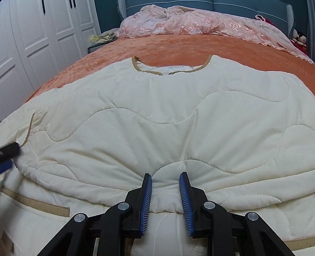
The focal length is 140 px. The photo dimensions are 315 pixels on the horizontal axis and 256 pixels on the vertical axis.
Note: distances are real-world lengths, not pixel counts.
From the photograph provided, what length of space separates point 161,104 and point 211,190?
0.095m

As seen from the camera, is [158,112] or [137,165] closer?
[137,165]

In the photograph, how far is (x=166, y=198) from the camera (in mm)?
96

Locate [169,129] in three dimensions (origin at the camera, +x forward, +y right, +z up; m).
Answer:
(0.129, 0.011, -0.002)

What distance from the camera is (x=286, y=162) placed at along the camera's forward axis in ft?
0.277

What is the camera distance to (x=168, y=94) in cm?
16.0

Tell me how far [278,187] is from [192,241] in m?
0.075

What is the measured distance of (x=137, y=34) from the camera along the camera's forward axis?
3.147ft

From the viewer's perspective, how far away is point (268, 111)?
0.406ft

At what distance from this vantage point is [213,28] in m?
0.820

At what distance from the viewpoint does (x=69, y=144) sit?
0.443 ft

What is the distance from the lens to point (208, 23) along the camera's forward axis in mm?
819

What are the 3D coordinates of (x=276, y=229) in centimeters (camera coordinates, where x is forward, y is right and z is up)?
(5.6, 8.2, -6.7)

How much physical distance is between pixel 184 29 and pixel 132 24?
0.453 meters

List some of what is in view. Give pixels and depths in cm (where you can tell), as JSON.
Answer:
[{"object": "orange blanket", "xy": [246, 53], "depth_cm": 43.3}, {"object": "large cream quilted jacket", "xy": [176, 116], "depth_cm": 13.7}, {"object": "pink lace cover", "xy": [199, 25]}]

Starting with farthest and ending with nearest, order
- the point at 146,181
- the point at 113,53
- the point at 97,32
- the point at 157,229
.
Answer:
the point at 97,32 > the point at 113,53 > the point at 146,181 > the point at 157,229

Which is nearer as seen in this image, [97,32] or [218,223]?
[218,223]
